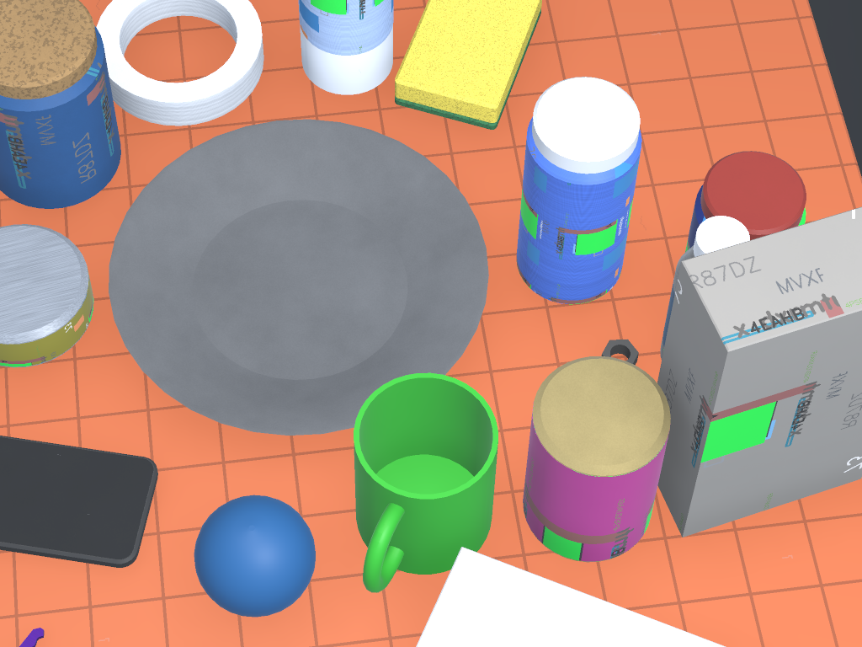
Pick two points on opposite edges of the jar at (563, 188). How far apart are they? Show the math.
Physical size ≈ 6.3 cm
Edges: (523, 185), (633, 195)
Size in pixels = √((633 - 523)² + (195 - 185)²) = 110 px
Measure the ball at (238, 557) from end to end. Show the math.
Physical size ≈ 6.5 cm
Edges: (195, 564), (314, 547)
Size in pixels = √((314 - 195)² + (564 - 547)²) = 120 px
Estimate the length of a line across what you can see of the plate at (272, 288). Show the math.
Physical size ≈ 22.6 cm
Edges: (139, 365), (452, 184)
Size in pixels = √((452 - 139)² + (365 - 184)²) = 362 px
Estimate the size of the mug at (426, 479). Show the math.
Physical size ≈ 11.7 cm
Edges: (424, 373), (429, 573)
Size in pixels = √((429 - 424)² + (573 - 373)²) = 200 px
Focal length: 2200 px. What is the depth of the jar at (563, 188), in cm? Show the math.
Depth = focal length · physical size / size in pixels = 2200 · 6.3 / 110 = 126.0 cm
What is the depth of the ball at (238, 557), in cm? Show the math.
Depth = focal length · physical size / size in pixels = 2200 · 6.5 / 120 = 119.2 cm
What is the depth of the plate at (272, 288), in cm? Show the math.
Depth = focal length · physical size / size in pixels = 2200 · 22.6 / 362 = 137.3 cm
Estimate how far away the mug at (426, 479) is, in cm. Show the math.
Depth = focal length · physical size / size in pixels = 2200 · 11.7 / 200 = 128.7 cm
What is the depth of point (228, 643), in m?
1.22
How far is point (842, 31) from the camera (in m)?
1.57
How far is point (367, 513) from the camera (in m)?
1.21
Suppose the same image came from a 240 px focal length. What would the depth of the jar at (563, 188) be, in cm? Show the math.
Depth = focal length · physical size / size in pixels = 240 · 6.3 / 110 = 13.7 cm
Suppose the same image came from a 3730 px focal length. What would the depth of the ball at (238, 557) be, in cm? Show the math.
Depth = focal length · physical size / size in pixels = 3730 · 6.5 / 120 = 202.0 cm
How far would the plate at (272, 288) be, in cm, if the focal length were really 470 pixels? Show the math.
Depth = focal length · physical size / size in pixels = 470 · 22.6 / 362 = 29.3 cm
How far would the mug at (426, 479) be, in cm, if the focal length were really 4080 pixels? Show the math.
Depth = focal length · physical size / size in pixels = 4080 · 11.7 / 200 = 238.7 cm
